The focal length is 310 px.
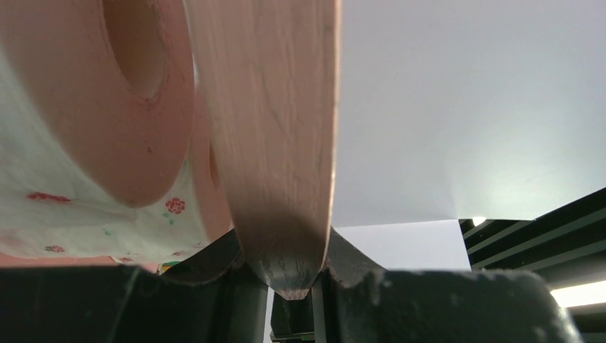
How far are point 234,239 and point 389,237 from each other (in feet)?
3.290

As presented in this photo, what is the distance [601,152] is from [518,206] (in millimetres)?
321

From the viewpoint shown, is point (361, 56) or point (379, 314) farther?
point (361, 56)

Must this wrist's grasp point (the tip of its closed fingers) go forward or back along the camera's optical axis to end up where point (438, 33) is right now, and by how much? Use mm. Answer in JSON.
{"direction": "forward", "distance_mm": 262}

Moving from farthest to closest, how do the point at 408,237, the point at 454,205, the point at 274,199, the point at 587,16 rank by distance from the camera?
the point at 408,237
the point at 454,205
the point at 587,16
the point at 274,199

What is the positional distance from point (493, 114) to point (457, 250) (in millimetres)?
625

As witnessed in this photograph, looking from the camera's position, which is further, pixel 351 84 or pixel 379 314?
pixel 351 84

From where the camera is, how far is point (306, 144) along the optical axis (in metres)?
0.064

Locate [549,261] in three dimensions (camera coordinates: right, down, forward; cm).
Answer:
(181.6, 63.1, 223.0)

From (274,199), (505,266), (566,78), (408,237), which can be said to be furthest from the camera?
(505,266)

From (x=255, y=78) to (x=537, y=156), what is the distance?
868 millimetres

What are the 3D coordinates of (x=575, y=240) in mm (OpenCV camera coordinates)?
(1838, 435, 2046)

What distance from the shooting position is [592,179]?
0.850 meters

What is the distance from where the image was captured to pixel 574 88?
51.6 centimetres

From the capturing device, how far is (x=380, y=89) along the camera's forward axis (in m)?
0.496

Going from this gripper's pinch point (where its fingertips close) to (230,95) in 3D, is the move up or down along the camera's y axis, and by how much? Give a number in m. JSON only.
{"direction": "up", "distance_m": 0.032}

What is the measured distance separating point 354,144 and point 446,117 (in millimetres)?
176

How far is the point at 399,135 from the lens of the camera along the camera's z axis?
0.609m

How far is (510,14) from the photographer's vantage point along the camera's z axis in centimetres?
39.4

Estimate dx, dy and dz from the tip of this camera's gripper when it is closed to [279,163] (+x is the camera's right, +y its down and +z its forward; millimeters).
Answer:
(0, -20, -82)

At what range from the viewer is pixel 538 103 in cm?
55.0

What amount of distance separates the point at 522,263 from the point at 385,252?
2170 millimetres

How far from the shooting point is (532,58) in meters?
0.457

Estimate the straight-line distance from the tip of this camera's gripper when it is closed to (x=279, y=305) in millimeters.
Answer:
213

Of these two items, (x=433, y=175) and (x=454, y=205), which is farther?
(x=454, y=205)

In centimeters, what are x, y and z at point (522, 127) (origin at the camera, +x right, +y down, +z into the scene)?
(44.1, -9.5, 61.0)

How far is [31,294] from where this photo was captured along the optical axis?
0.032m
